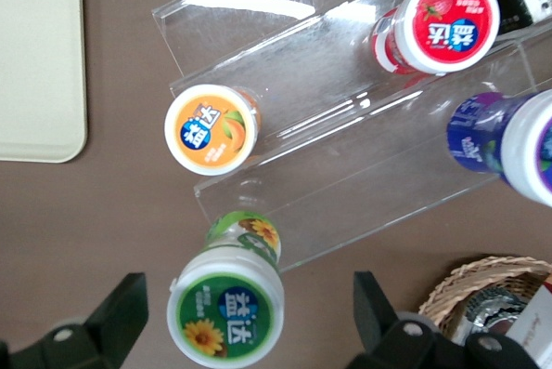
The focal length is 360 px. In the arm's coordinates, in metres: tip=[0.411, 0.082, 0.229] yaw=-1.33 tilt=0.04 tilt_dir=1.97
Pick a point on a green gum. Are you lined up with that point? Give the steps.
Green gum: pixel (227, 312)
Where the gripper would land: (256, 265)
Error right in the picture: about -0.012 m
Error up in the picture: about -0.021 m
Picture right, in the arm's axes = (cos(yaw), sin(yaw)) = (cos(-1.33), sin(-1.33)) = (0.238, -0.971)
Picture up, in the arm's axes = (-sin(yaw), cos(yaw)) = (0.971, 0.238)
Move = error right * picture right + error up * picture up = -0.012 * (0.238, -0.971) + (-0.021) * (0.971, 0.238) = (-0.023, 0.007) m
New position = tip + move = (0.411, 0.082) + (-0.023, 0.007) = (0.388, 0.089) m
Distance to move = sqrt((-0.023)^2 + 0.007^2) = 0.024 m
Lined up (within 0.02 m)? 0.024 >= 0.02, so no
